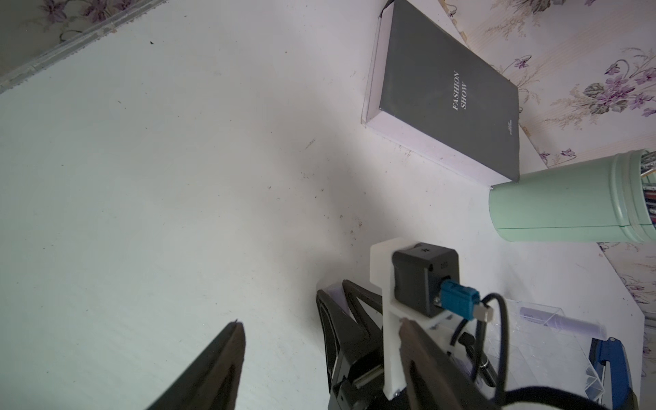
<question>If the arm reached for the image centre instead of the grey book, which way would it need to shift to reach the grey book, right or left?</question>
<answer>right</answer>
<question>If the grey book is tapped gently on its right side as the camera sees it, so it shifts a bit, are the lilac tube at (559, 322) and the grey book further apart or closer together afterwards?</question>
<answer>further apart</answer>
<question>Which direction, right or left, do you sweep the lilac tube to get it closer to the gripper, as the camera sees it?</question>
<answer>left</answer>
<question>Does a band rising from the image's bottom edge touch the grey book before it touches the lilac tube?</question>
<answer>no</answer>
